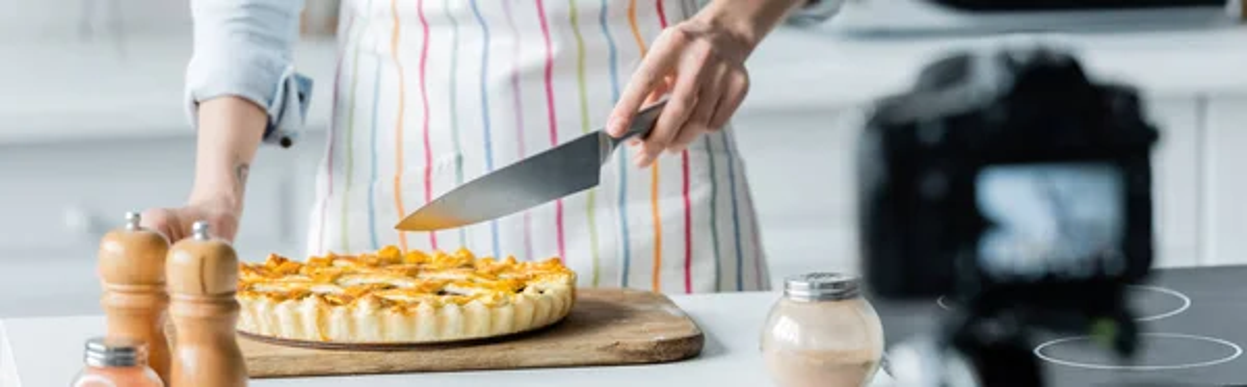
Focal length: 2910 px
> How long is the baked pie, as best you can tell, in centimetres? Round it. Don't use digits.
twenty-seven centimetres
> How wide should I open the fingers to get around the kitchen knife, in centimetres? Round it. Don't use digits.
four centimetres
> From the camera, how far is the kitchen knife, in centimetres? Round it. Don't use digits.
two hundred forty centimetres
> Now find how far the wooden cutting board at pixel (543,348) is from the kitchen knife at pixel (528,179). [centimetres] Round it. Don't use digits.
sixteen centimetres
> Report the depth value at the baked pie. [centimetres] Round it. Don't use digits.
two hundred thirty-seven centimetres
